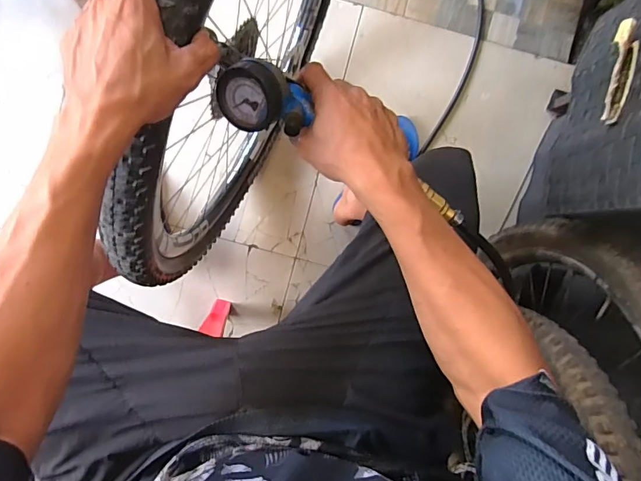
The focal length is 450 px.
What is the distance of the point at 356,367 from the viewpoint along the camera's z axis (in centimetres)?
48.2

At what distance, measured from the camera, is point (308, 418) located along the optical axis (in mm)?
456

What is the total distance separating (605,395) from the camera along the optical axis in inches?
20.34

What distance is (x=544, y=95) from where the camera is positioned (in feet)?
3.500

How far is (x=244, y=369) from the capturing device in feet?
1.557

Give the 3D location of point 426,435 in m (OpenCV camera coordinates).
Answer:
(0.112, 0.208, 0.484)

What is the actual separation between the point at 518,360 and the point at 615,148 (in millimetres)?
309

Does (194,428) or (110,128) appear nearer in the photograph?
(110,128)

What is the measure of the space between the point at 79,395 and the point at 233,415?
0.526 ft

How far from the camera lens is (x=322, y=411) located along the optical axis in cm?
46.9

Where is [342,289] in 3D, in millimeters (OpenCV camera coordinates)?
(24, 58, 531)

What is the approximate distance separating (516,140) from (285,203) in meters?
0.547

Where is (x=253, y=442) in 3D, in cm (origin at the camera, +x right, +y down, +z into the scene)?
(-6.9, 20.4, 45.1)

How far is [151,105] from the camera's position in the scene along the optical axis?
33.4 centimetres

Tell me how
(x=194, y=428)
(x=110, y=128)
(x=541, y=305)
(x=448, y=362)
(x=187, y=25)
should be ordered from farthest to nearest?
(x=541, y=305), (x=194, y=428), (x=448, y=362), (x=187, y=25), (x=110, y=128)

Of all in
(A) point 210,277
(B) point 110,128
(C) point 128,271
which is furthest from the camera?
(A) point 210,277

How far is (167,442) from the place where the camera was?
452 millimetres

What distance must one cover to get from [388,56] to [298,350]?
0.796 meters

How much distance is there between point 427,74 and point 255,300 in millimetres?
654

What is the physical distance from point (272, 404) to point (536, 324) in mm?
397

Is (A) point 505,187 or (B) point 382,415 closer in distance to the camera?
(B) point 382,415

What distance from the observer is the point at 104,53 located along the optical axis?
31.6 cm

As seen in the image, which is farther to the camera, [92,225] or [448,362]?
[448,362]
